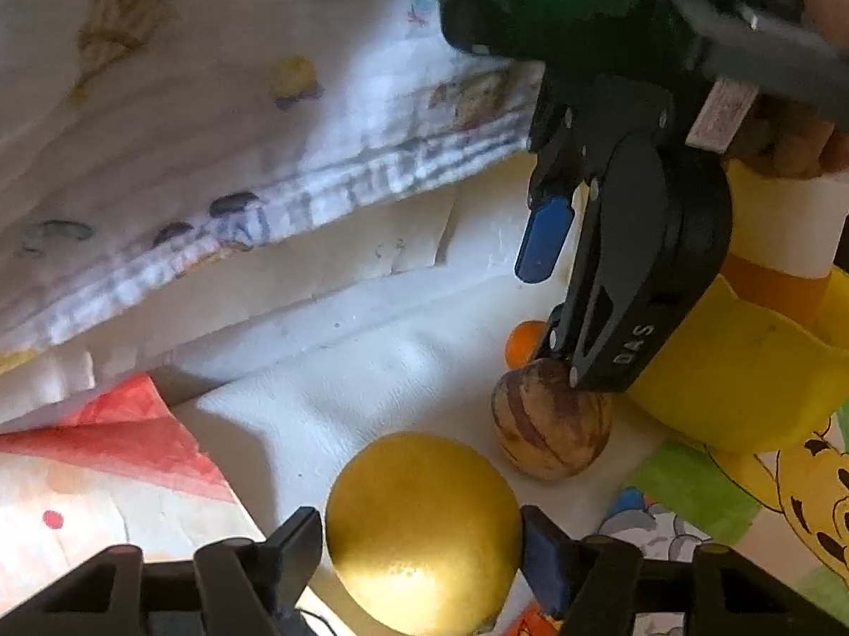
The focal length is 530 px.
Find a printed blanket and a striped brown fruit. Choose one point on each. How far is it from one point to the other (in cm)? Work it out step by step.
Printed blanket: pixel (128, 110), depth ≈ 10.1 cm
Striped brown fruit: pixel (550, 420), depth ≈ 18.5 cm
Gap across the image ≈ 14.2 cm
Depth gap = 18.5 - 10.1 = 8.4 cm
Distance = √(gap across the image² + depth gap²) = √(14.2² + 8.4²) = 16.5 cm
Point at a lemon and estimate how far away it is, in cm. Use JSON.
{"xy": [424, 533], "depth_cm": 11.6}
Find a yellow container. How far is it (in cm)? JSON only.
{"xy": [760, 366], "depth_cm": 17.9}
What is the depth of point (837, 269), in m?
0.253
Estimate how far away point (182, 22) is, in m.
0.096
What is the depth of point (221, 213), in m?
0.138
